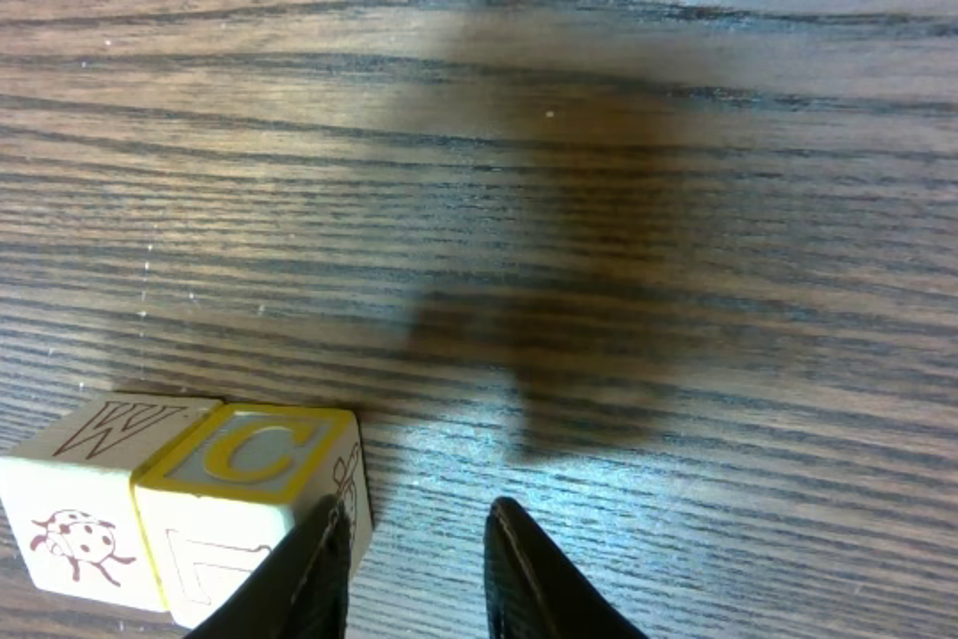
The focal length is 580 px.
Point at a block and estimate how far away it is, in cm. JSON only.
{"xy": [266, 458], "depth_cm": 10.1}
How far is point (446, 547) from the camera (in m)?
0.119
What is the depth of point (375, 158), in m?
0.095
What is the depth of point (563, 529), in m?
0.110
